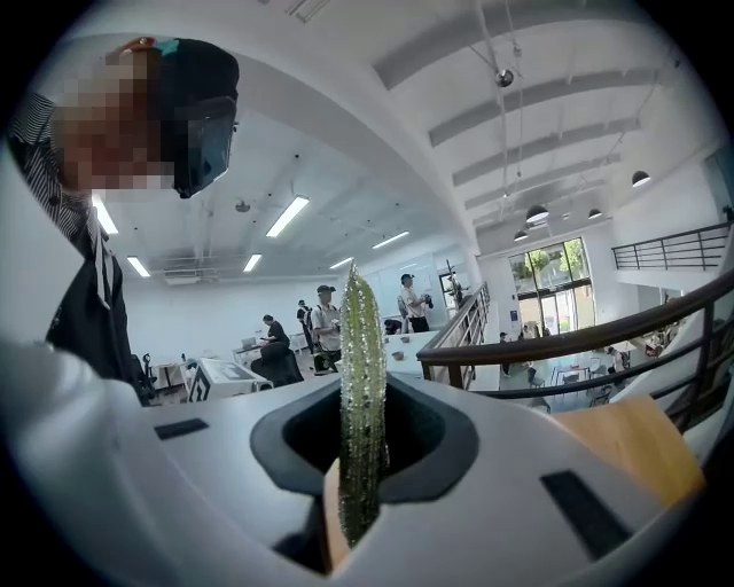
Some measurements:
How far away does the spot at pixel <381, 263> sit from the point where this was shot?
Answer: Maybe 6.33 metres.
Any idea how far the spot at pixel <283, 244> is from the spot at pixel <381, 263>?
Answer: 3.42 metres
From where the camera stands, is the spot at pixel <509, 224> or the spot at pixel <223, 281> closer?
Answer: That's the spot at pixel <223, 281>.
closer one? the spot at pixel <219, 325> / the spot at pixel <337, 196>
Answer: The spot at pixel <337, 196> is nearer the lens.
which is nearer, the spot at pixel <283, 244> or the spot at pixel <494, 261>
Answer: The spot at pixel <283, 244> is closer to the camera.
